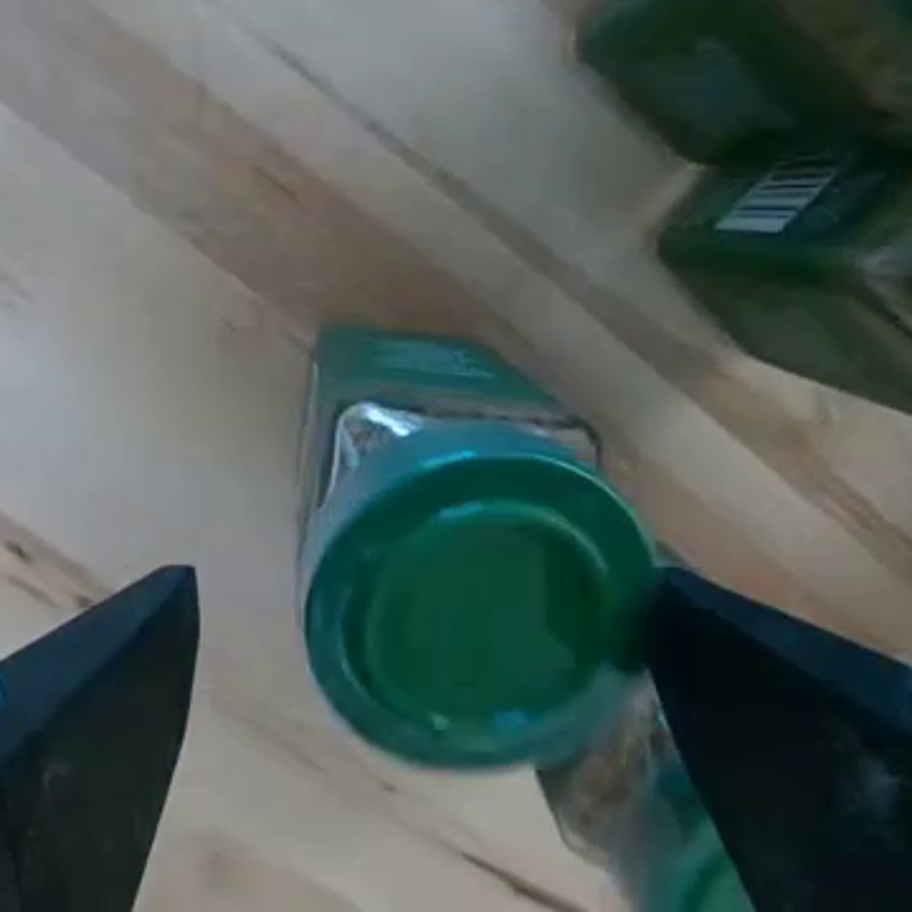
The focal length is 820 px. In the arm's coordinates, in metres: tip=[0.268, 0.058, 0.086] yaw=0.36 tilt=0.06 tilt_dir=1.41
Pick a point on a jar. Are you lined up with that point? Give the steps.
Jar: pixel (475, 558)
Going straight down, the gripper lands at: (424, 599)
Error right in the image ≈ 0.004 m
Error up in the image ≈ 0.010 m
Image right, in the arm's axes = (cos(yaw), sin(yaw)) = (cos(0.36), sin(0.36)) = (0.936, 0.352)
Image up, in the arm's axes = (-sin(yaw), cos(yaw)) = (-0.352, 0.936)
Move = error right × image right + error up × image up = 0.004 × (0.936, 0.352) + 0.010 × (-0.352, 0.936) = (0.000, 0.011) m
Goal = tip + move = (0.268, 0.058) + (0.000, 0.011) = (0.268, 0.069) m
Distance to move = √(0.000² + 0.011²) = 0.011 m
Lined up (within 0.02 m)? 0.011 < 0.02, so yes
